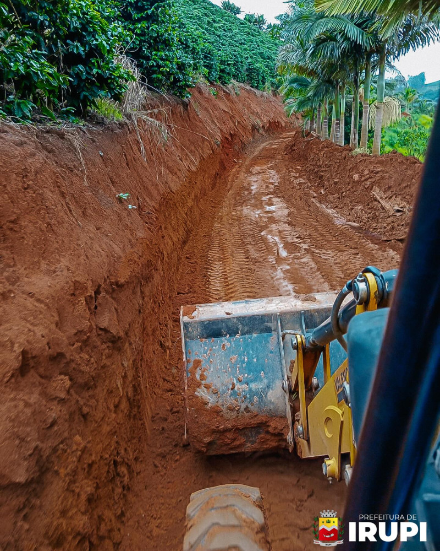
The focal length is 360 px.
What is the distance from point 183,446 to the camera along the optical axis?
3.74 m

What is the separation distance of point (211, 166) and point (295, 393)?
1124cm

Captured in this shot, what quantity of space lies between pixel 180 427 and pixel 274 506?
126cm

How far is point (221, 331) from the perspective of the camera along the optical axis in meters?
3.63

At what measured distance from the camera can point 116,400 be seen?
11.2ft

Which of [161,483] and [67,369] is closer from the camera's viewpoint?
[67,369]

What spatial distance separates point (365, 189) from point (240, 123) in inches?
567

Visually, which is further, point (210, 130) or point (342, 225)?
point (210, 130)

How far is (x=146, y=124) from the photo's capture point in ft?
27.1

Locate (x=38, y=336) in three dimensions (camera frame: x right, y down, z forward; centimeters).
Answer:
(-136, 46, 271)

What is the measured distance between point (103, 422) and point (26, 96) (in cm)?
409

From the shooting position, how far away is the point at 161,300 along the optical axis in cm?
552

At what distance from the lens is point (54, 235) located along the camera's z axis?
3670 millimetres

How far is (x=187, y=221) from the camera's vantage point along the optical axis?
852cm

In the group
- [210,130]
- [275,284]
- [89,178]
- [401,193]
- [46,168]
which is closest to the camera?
[46,168]

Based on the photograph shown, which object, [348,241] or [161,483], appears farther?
[348,241]

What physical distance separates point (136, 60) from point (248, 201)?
4.79 meters

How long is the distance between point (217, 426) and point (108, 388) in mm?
1068

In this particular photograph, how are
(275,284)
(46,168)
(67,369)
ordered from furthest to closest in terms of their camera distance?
(275,284) > (46,168) > (67,369)

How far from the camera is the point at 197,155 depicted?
11.8 m

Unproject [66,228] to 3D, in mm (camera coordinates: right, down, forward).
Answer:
(-1657, -501, 3906)

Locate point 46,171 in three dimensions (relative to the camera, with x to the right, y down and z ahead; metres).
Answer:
(-1.93, -1.16, 4.04)

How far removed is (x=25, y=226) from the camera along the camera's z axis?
133 inches
